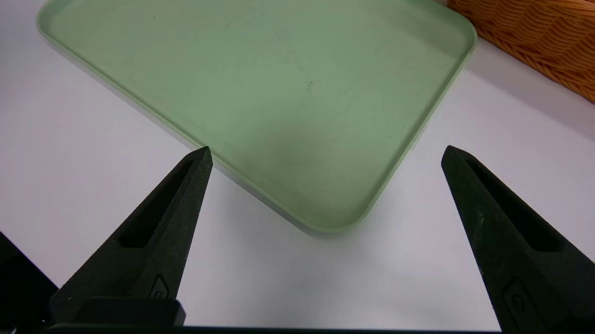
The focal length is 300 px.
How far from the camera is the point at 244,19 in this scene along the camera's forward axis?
0.313m

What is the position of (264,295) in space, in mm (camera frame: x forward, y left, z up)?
(218, 25, -91)

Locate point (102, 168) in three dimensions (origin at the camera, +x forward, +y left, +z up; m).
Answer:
(0.253, 0.166, 0.001)

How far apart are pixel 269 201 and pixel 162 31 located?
213 millimetres

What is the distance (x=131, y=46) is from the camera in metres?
0.298

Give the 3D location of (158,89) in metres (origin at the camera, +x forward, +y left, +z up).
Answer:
(0.280, 0.132, 0.075)

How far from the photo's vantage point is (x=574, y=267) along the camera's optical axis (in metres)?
0.068

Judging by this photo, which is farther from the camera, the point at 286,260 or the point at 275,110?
the point at 275,110

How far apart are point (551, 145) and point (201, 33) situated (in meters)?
0.345

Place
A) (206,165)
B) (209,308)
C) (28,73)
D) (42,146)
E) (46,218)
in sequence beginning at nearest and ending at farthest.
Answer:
(206,165) < (209,308) < (46,218) < (42,146) < (28,73)

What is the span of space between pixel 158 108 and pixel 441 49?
27.9 cm

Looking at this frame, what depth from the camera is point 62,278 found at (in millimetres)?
221

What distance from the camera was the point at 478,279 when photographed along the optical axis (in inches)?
8.76

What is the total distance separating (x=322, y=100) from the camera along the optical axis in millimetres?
277

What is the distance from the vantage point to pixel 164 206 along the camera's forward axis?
0.088 metres

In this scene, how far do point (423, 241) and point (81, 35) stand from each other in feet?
1.242

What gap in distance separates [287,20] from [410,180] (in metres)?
0.205

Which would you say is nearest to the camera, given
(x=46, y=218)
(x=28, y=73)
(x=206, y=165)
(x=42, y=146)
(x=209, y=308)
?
(x=206, y=165)

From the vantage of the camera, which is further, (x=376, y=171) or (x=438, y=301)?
(x=376, y=171)

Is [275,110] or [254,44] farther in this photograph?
[254,44]

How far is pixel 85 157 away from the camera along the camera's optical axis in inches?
10.12

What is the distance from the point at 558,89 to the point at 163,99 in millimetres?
374

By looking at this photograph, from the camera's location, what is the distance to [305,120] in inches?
10.59
